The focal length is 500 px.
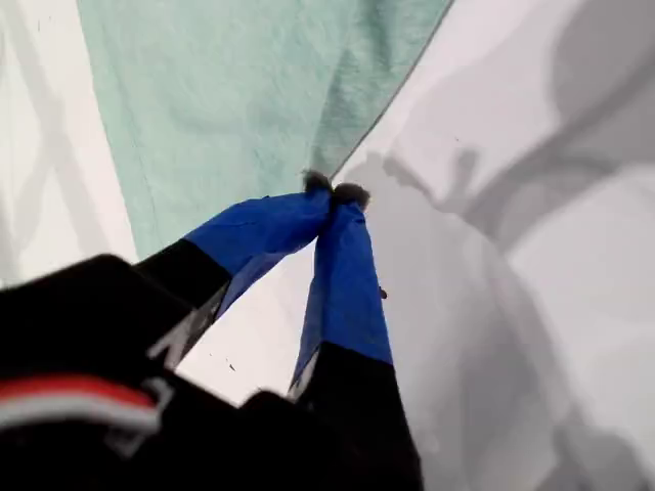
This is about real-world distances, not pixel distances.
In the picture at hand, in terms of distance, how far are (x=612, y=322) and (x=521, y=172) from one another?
0.056 m

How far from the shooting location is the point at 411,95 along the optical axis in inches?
7.50

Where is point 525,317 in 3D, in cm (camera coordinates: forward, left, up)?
(17.8, -7.1, -2.5)

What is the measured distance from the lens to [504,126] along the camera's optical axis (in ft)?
0.559

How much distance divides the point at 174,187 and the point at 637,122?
0.794ft

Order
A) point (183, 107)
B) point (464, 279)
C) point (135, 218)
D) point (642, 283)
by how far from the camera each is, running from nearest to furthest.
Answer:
point (642, 283) < point (464, 279) < point (183, 107) < point (135, 218)

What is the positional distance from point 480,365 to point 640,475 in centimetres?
5.9

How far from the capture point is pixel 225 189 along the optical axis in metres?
0.270

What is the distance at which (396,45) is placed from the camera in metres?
0.186

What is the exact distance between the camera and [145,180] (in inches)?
13.00

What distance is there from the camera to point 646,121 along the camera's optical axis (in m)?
0.144

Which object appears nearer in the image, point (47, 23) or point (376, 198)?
point (376, 198)

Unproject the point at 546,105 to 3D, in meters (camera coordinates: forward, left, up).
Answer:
(0.161, -0.070, 0.044)

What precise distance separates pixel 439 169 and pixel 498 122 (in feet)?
0.089

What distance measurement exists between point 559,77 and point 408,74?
0.177ft

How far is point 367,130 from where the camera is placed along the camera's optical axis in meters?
0.204

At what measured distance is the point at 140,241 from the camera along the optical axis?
0.352m

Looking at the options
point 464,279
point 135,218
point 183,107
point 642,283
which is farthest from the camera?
point 135,218

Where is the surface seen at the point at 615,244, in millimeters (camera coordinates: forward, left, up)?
(155, -89, 0)

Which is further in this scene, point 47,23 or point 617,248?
point 47,23

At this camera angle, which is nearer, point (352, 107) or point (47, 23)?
point (352, 107)

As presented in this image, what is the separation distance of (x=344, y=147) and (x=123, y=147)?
199 millimetres

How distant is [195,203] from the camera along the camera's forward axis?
29.2 centimetres
